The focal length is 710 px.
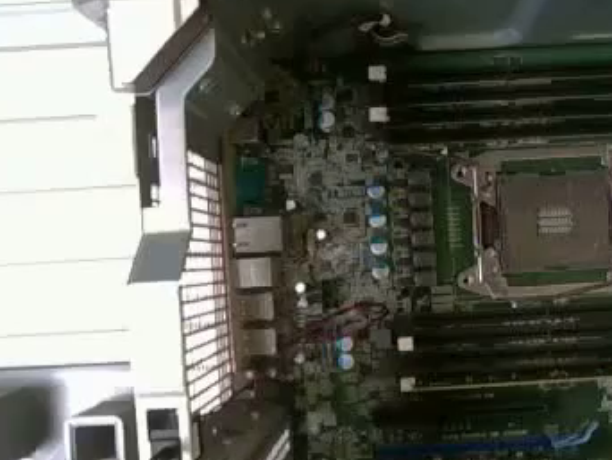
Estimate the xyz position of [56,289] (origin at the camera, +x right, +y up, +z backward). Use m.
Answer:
(-0.137, -0.034, -0.413)

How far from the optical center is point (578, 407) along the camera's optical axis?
1.143 feet

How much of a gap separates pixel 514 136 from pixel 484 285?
78mm

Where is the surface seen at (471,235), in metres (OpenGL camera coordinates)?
(0.086, -0.003, -0.359)

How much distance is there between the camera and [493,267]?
0.353 m

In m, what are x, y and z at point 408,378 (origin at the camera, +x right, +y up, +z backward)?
(0.051, -0.073, -0.343)

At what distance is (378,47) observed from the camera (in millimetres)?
360

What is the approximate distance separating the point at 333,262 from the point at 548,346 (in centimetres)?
11.9

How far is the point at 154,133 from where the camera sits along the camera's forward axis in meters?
0.245

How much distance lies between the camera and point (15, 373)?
1.347 ft

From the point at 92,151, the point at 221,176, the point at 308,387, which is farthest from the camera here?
the point at 92,151

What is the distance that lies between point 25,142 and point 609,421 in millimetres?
352

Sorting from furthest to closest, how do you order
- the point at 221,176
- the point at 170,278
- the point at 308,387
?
the point at 308,387
the point at 221,176
the point at 170,278

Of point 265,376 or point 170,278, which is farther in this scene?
point 265,376

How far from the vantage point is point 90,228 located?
1.352 ft

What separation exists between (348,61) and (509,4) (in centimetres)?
9.2

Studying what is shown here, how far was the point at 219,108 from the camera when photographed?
0.994 ft

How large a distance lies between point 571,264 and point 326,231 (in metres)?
0.127

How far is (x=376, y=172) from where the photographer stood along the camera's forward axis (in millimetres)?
368

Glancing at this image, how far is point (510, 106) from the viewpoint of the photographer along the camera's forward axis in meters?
0.357

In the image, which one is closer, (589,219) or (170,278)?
(170,278)

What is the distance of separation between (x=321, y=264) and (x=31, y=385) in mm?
178

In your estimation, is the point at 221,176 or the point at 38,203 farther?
the point at 38,203
